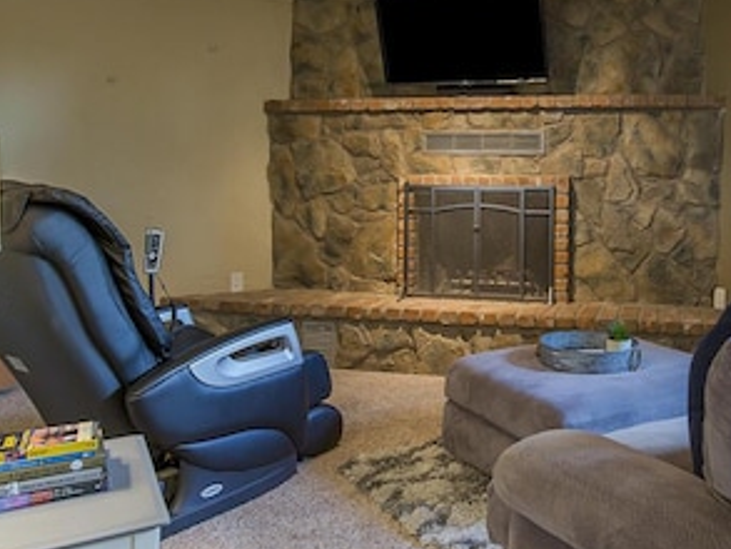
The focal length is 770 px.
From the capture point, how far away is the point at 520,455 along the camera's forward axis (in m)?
1.62

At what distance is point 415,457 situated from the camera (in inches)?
125

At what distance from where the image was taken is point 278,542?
8.59 ft

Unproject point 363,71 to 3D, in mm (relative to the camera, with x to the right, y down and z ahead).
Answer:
(-2, -1291, 4915)

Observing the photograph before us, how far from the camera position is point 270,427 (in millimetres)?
2956

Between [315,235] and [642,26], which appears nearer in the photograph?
[642,26]

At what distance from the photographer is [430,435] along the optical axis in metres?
3.43

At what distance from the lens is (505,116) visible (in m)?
4.52

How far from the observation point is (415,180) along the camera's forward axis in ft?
15.6

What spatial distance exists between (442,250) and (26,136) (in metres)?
2.35

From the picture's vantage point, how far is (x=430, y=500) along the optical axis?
2.78 m

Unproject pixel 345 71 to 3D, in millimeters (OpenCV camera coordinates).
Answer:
(-110, -1298, 4963)

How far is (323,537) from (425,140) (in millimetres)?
2723

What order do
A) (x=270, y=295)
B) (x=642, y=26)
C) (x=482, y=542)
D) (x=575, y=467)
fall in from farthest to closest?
(x=270, y=295)
(x=642, y=26)
(x=482, y=542)
(x=575, y=467)

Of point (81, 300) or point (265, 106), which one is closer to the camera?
point (81, 300)

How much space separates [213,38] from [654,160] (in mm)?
2791

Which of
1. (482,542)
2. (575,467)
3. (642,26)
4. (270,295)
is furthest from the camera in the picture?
(270,295)

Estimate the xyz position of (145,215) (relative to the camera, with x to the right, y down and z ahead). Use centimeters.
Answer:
(-123, -36, 490)

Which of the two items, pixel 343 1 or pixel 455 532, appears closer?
pixel 455 532

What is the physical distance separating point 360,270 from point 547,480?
354 cm

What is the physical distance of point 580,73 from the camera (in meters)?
4.37

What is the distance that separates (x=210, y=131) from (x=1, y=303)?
271 cm

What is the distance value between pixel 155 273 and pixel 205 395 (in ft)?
6.72
